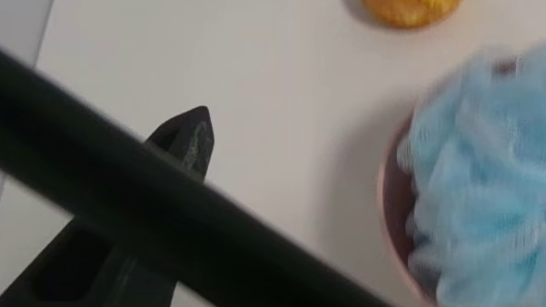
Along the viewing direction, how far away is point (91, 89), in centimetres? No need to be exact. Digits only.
45
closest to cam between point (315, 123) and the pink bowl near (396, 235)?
pink bowl near (396, 235)
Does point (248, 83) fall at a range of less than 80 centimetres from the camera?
yes
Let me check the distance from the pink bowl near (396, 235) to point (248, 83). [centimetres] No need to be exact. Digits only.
19
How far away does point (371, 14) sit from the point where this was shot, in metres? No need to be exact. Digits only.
0.42
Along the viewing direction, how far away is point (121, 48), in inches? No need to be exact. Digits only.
18
